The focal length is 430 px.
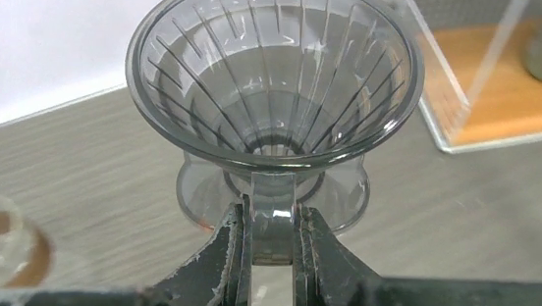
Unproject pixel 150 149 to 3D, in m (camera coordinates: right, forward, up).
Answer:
(-0.144, 0.515, 0.004)

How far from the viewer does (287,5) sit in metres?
0.180

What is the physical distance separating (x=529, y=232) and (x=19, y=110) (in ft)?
2.043

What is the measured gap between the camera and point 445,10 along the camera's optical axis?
620mm

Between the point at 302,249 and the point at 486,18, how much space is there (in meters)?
0.626

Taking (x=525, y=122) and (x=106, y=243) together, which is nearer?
(x=106, y=243)

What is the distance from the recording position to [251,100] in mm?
192

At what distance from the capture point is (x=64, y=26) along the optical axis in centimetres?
50.2

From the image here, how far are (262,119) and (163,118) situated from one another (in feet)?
0.199

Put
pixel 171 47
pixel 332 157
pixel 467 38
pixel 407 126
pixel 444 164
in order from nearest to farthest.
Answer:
pixel 332 157 < pixel 171 47 < pixel 444 164 < pixel 407 126 < pixel 467 38

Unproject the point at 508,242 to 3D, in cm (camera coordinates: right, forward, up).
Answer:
(24.4, 42.3, -9.2)

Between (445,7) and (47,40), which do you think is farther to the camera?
(445,7)

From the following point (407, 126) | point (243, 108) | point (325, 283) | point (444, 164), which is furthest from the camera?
point (407, 126)

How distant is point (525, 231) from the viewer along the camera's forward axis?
42.8cm

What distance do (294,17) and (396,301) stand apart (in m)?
0.164

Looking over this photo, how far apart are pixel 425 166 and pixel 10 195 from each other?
0.475 meters

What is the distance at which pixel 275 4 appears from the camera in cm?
18.0

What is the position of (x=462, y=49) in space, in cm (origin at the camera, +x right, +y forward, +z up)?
(25.9, 56.6, 14.0)

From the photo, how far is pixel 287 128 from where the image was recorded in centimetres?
19.5

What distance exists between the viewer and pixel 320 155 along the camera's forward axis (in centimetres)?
13.6

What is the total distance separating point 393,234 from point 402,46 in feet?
1.037

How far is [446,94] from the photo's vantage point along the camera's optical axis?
0.520 m
